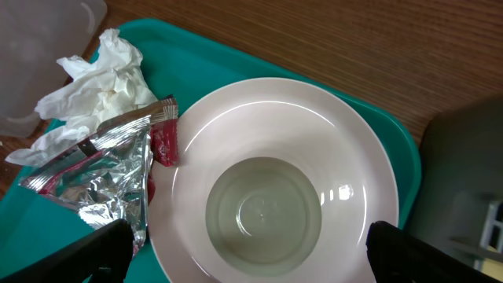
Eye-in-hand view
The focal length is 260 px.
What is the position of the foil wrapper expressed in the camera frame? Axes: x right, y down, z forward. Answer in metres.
(-0.111, 0.029, 0.181)
